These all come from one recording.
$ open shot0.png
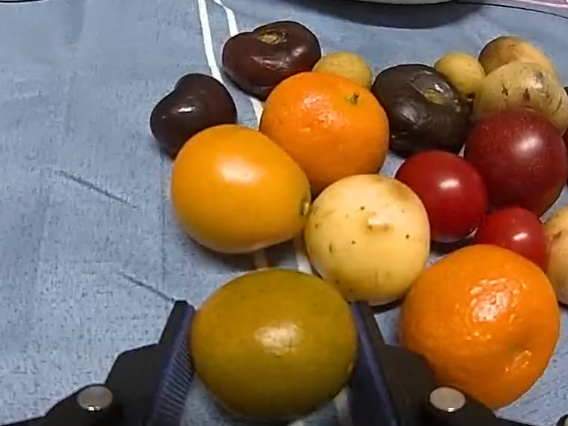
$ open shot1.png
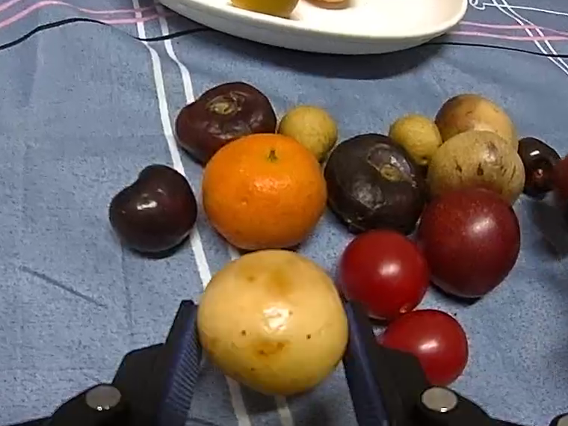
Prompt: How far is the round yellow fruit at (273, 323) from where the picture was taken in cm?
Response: Around 9.5 cm.

